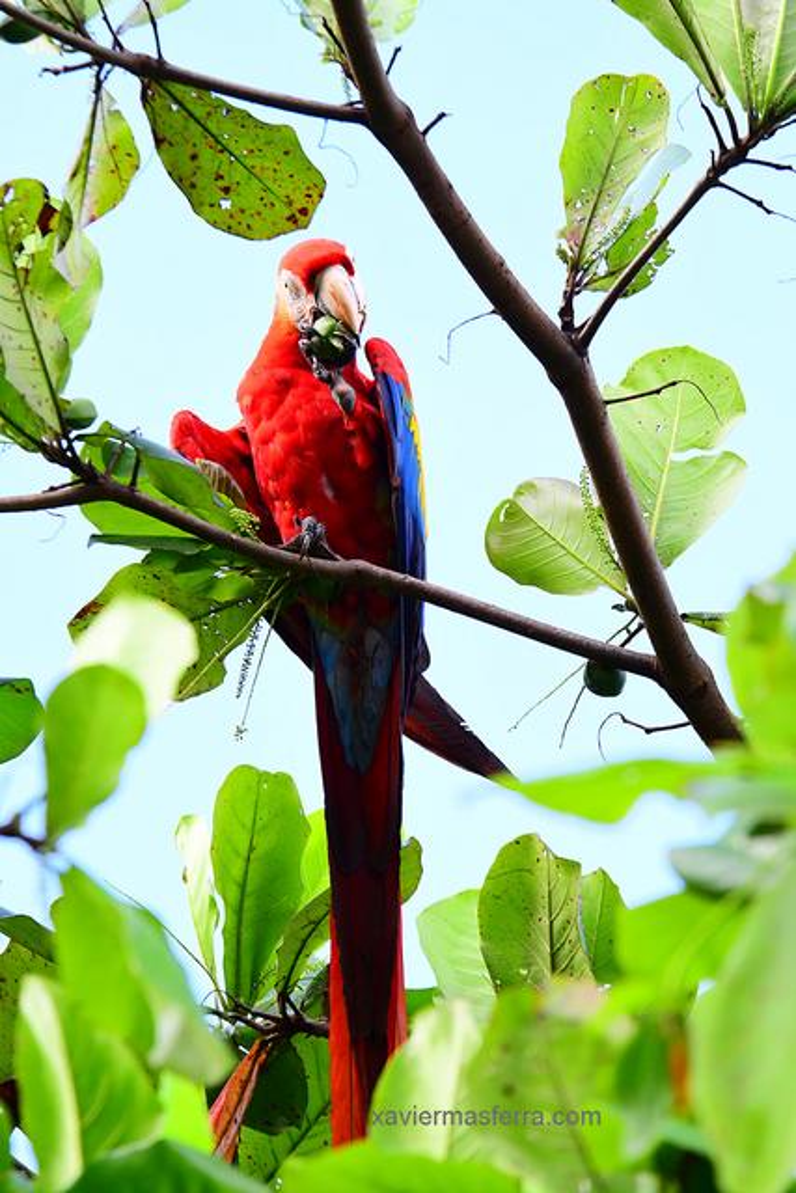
**Question:** camera to the red parrot distance pls
Use metres.
**Answer:** 2.48

**Question:** what depth is the yellowing leaf with spots at 232,163 at
Use metres.
**Answer:** 1.94

**Question:** nearer the camera? the point at 755,660 or the green leaf at 256,871
**Answer:** point at 755,660

**Question:** Range to the point at 718,97, in metres?
**Answer:** 1.80

**Question:** is the point at 735,873 closer than 0.6 meters to the camera
True or false?
**Answer:** False.

**Question:** distance camera the point at 552,500
Use metres.
**Answer:** 1.92

